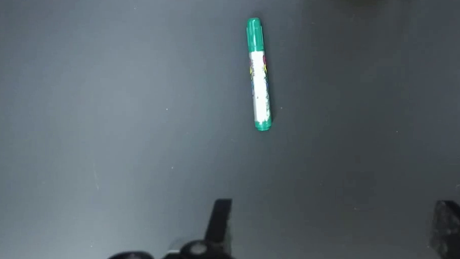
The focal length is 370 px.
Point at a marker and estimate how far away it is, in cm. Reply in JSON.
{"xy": [259, 75], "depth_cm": 40.2}
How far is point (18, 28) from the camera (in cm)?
38.1
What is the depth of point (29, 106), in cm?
41.0
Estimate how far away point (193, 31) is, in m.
0.40
